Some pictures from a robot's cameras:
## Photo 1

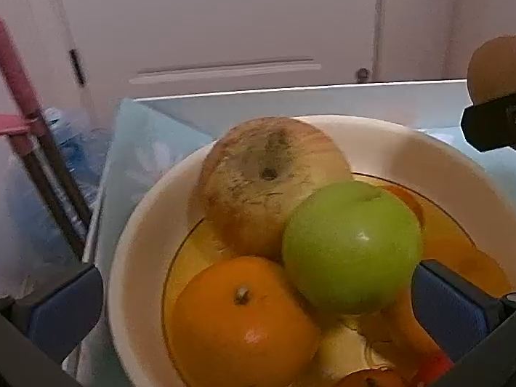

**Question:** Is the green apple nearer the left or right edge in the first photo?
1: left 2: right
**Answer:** 2

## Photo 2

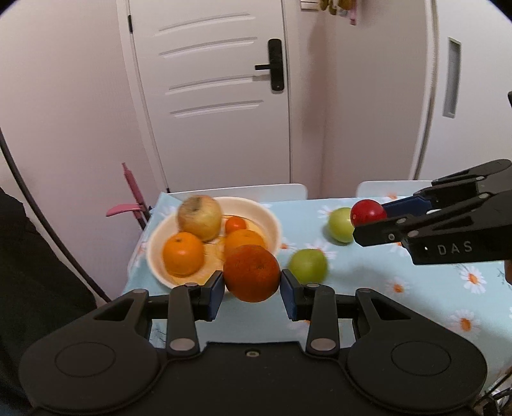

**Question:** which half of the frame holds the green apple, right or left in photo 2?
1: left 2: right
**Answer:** 2

